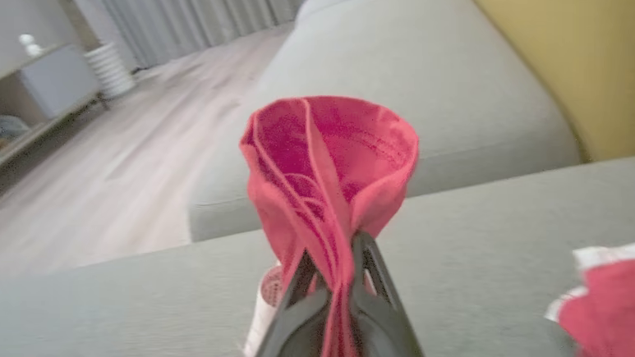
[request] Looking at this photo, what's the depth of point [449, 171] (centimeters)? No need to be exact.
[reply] 48
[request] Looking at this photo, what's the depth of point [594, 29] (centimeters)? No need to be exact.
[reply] 43
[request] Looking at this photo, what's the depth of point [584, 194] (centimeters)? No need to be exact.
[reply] 31
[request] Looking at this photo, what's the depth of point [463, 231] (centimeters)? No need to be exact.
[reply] 31
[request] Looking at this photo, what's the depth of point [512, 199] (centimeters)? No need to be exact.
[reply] 34
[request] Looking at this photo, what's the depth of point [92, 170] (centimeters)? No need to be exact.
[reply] 197
